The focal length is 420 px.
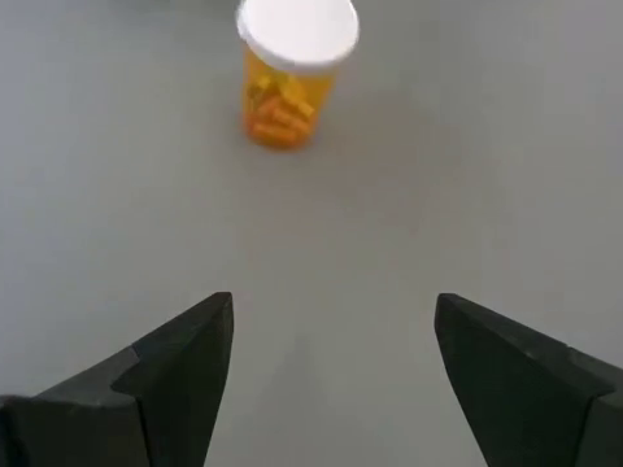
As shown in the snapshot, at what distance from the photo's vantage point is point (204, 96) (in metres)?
0.210

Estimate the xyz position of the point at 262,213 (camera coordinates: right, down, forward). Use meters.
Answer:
(-0.023, -0.009, 0.196)

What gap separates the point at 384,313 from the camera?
0.192 m

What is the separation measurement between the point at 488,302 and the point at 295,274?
0.315 ft

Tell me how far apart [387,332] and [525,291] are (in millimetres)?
78

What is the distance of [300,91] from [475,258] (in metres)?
0.120

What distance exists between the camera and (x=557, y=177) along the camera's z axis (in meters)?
0.244

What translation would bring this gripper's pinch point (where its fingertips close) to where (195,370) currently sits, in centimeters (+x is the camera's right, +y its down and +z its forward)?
(-2.8, 0.5, -3.3)

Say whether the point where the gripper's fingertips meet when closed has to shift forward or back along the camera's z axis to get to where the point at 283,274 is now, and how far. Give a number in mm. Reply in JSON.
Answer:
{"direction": "forward", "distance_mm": 78}

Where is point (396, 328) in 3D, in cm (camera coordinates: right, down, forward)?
(3.8, 4.3, 19.1)

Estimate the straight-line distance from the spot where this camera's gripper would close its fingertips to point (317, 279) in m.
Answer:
0.081

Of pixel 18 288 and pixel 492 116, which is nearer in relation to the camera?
pixel 18 288

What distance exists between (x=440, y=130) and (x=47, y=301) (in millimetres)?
209

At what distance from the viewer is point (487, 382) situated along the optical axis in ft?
0.273

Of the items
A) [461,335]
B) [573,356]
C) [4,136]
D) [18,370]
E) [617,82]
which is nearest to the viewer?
[573,356]

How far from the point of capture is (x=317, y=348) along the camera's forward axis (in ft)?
0.592

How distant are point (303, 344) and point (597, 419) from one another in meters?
0.131

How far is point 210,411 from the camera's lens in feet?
0.284

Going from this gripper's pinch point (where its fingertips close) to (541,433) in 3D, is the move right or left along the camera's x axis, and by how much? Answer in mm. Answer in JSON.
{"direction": "right", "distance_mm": 31}

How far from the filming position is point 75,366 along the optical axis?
6.19 inches

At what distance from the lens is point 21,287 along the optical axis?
162 mm

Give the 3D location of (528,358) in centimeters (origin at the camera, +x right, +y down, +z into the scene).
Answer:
(3.6, 2.1, 7.1)

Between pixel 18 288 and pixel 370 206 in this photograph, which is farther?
pixel 370 206

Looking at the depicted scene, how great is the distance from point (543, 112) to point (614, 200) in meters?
0.066

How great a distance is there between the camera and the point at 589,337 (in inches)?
8.35

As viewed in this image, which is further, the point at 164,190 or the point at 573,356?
the point at 164,190

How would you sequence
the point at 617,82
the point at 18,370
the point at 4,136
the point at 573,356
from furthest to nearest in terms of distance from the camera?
1. the point at 617,82
2. the point at 4,136
3. the point at 18,370
4. the point at 573,356
